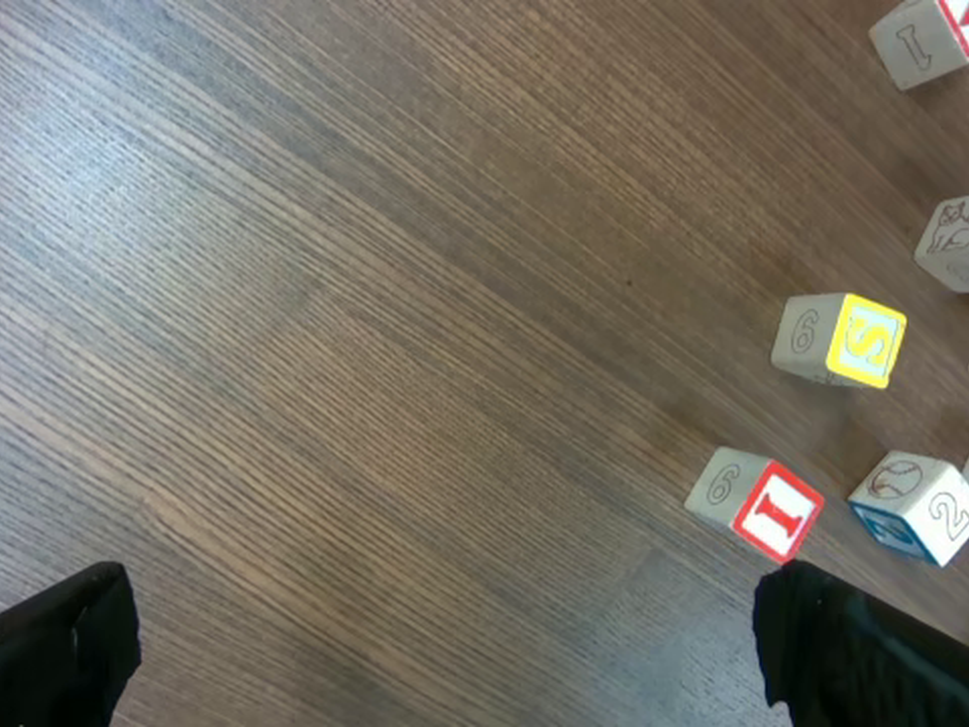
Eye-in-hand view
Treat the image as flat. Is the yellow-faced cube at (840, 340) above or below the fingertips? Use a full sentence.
In the image, the yellow-faced cube at (840, 340) is above the fingertips.

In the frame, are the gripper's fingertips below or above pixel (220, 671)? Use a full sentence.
In the frame, the gripper's fingertips are above pixel (220, 671).

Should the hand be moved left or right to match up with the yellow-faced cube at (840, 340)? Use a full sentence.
With the gripper as reference, the yellow-faced cube at (840, 340) sits to the right.

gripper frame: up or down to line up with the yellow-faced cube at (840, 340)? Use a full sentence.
In the gripper frame, the vertical direction toward the yellow-faced cube at (840, 340) is down.

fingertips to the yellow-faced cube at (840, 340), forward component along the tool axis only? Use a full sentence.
Counting only the direction the gripper points, the yellow-faced cube at (840, 340) is ahead of the jaw tips by 5.9 in.

